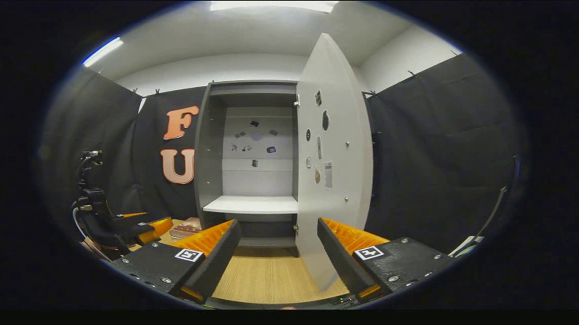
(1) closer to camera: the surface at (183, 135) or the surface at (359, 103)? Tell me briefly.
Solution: Going with the surface at (359, 103).
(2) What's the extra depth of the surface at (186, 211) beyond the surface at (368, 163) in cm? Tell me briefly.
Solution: It's 74.8 centimetres farther away.
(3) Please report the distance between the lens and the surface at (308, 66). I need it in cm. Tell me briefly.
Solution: The camera is 39.9 centimetres from the surface at (308, 66).
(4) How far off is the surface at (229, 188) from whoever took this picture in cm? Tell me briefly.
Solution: Somewhere near 83.4 centimetres.
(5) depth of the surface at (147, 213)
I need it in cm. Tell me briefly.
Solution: About 82.2 centimetres from the camera.
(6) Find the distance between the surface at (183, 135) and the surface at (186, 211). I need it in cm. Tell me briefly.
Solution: 62.0 centimetres
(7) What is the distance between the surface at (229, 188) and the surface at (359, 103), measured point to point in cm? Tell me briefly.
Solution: Looks like 81.7 centimetres.
